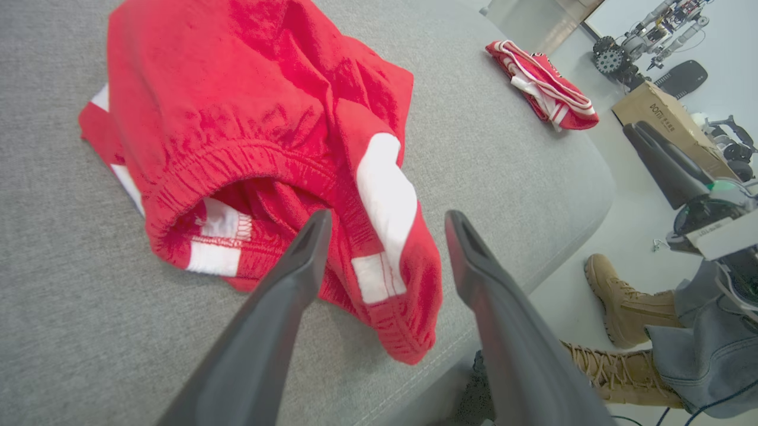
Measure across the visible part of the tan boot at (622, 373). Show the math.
Physical size ≈ 9.4 cm
Edge pixels: (620, 403), (625, 353)
Apparent size = sqrt((625 - 620)^2 + (403 - 353)^2) = 50 px
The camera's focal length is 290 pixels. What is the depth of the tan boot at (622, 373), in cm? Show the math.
Depth = focal length * physical size / apparent size = 290 * 9.4 / 50 = 54.5 cm
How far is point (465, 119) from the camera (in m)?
0.313
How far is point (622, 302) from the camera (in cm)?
76.8
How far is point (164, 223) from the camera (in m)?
0.115
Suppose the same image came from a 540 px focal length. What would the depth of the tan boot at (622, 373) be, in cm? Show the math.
Depth = focal length * physical size / apparent size = 540 * 9.4 / 50 = 101.5 cm
